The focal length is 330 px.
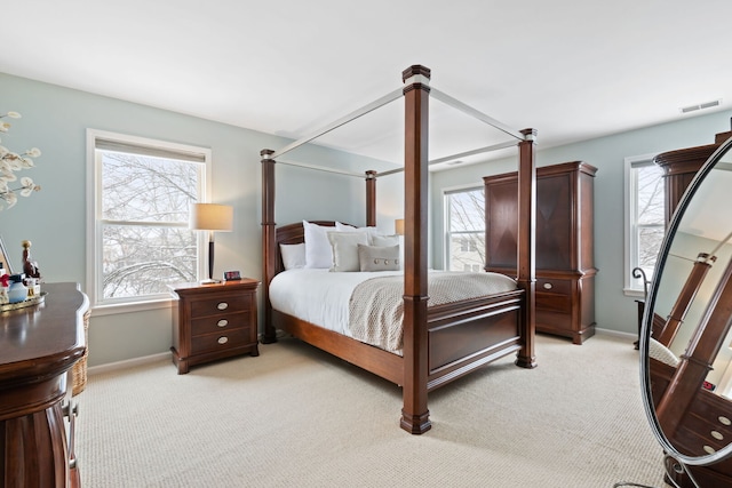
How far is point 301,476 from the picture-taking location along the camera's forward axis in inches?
61.5

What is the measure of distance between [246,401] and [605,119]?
14.1 feet

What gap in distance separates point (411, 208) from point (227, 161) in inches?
99.6

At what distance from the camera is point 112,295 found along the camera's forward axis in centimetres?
302

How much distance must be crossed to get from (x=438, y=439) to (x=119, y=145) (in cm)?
352

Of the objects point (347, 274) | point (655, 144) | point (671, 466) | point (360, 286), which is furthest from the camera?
point (655, 144)

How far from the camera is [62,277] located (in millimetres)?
2721

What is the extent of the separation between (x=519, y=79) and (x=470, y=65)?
501 mm

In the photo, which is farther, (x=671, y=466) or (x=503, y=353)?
(x=503, y=353)

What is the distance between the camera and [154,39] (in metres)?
2.12

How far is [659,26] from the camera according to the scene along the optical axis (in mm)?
1976

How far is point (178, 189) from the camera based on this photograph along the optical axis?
11.1ft

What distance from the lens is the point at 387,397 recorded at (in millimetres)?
2373

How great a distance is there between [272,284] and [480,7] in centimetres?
304

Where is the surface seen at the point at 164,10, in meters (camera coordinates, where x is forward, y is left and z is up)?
(1.86, 1.15, 1.33)

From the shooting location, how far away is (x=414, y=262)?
196 cm

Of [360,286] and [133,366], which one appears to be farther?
[133,366]

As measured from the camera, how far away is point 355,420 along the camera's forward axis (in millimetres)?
2055

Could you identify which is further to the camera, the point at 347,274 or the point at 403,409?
the point at 347,274

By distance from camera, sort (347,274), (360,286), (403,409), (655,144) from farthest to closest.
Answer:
(655,144), (347,274), (360,286), (403,409)

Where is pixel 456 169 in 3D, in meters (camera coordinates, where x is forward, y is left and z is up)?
(5.60, -1.56, 1.27)

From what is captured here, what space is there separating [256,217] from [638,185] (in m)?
4.43

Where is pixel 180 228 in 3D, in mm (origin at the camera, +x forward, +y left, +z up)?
(3369, 1917, 165)
